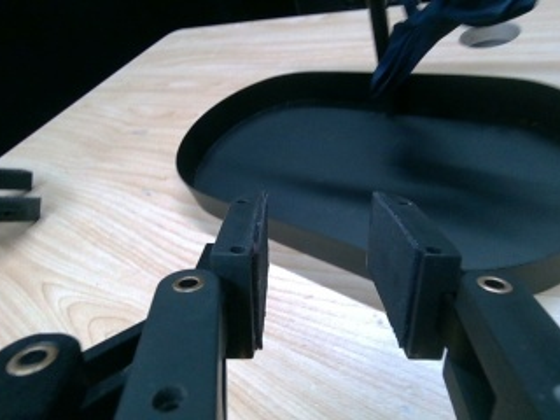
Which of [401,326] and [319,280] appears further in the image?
[319,280]

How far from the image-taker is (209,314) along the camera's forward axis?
0.06m

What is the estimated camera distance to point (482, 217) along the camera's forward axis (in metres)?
0.21

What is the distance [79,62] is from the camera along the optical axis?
39.96 inches

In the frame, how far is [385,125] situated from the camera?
0.29 m

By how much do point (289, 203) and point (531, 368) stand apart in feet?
0.72

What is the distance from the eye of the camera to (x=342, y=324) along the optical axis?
0.20m

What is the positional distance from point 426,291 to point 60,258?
1.053 feet

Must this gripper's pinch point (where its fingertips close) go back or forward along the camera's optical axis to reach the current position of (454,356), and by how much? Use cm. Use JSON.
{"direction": "back", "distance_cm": 4.1}

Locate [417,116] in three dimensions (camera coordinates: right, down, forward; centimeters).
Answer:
(10.4, -7.1, 28.5)

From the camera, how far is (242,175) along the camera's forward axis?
1.009 feet

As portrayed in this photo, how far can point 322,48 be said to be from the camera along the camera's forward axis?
432 mm

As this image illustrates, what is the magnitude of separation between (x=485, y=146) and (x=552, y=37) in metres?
0.15

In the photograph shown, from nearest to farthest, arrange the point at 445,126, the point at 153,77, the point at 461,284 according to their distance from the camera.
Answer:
the point at 461,284 < the point at 445,126 < the point at 153,77

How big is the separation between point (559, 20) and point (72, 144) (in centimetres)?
52.9

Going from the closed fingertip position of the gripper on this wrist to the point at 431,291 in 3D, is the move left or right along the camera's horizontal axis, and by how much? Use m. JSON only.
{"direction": "right", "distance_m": 0.018}

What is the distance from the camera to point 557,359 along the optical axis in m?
0.05

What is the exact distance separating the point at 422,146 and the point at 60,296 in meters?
0.28

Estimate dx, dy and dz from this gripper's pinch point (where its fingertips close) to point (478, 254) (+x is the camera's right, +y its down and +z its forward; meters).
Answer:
(0.091, 0.017, 0.081)

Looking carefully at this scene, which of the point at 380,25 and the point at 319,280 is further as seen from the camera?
the point at 380,25

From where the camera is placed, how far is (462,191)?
0.731 ft

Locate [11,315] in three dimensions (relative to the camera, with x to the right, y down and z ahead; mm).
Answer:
(-200, 79, 285)

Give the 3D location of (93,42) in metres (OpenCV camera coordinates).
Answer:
(-0.507, -0.456, 1.041)

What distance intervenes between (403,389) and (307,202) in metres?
0.13

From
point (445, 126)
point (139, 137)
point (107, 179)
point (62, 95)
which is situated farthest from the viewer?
point (62, 95)

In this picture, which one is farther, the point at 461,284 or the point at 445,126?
the point at 445,126

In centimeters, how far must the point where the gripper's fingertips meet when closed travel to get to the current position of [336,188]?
15.3
